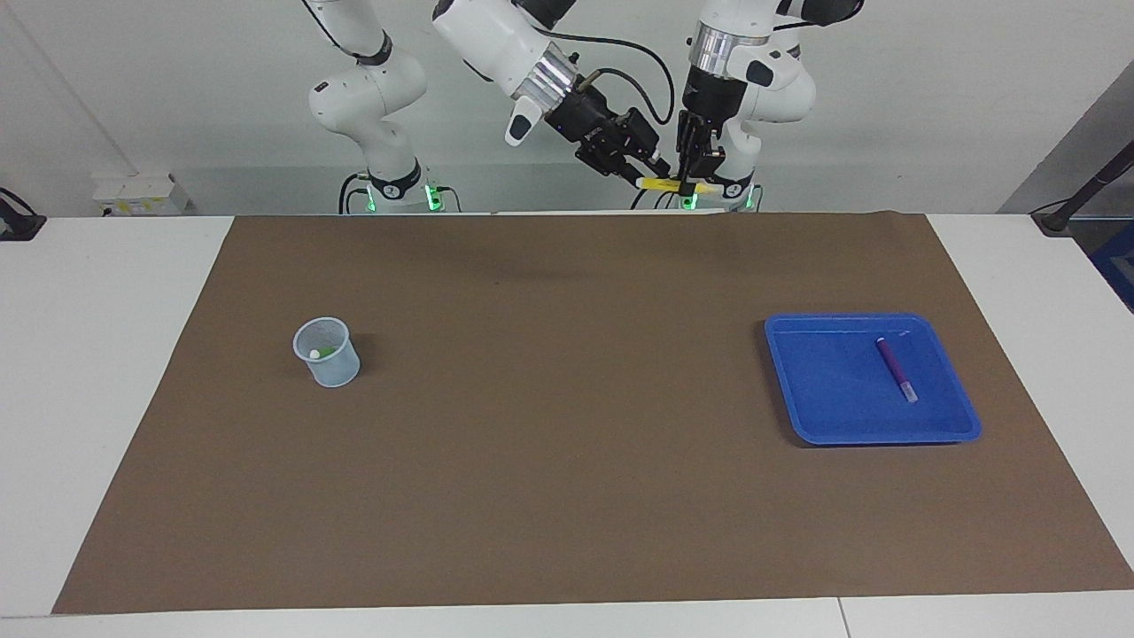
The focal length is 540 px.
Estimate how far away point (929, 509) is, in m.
0.871
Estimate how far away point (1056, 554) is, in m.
0.840
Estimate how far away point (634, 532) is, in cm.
84.4
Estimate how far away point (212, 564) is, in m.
0.808
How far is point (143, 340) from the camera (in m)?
1.025
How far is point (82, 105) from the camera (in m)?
1.636
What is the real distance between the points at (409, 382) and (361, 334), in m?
0.148
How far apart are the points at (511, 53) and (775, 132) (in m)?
1.458
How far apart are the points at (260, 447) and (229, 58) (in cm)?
124.0
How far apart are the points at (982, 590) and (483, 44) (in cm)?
103.2
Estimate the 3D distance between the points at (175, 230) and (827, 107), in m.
1.868
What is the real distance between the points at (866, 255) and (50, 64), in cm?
221.2
